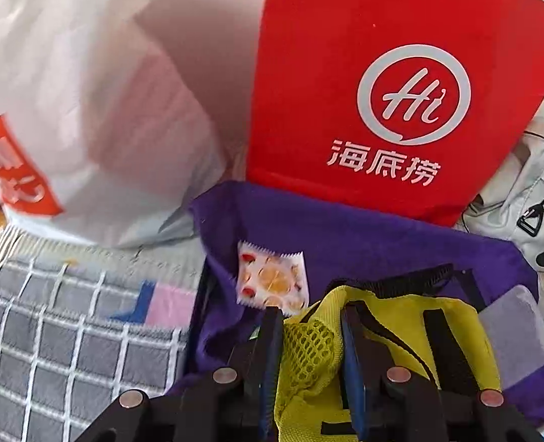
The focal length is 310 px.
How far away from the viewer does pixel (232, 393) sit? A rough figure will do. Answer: About 7 cm.
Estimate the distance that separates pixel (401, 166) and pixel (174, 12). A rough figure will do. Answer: Roughly 26 cm in a straight line.
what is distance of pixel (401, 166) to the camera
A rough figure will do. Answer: I'd say 24 cm.
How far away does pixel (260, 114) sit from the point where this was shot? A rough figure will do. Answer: It's about 22 cm away.
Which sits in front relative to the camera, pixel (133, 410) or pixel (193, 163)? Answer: Looks like pixel (133, 410).
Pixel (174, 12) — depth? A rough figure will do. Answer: That's 24 cm.
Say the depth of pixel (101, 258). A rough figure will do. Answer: Around 25 cm.
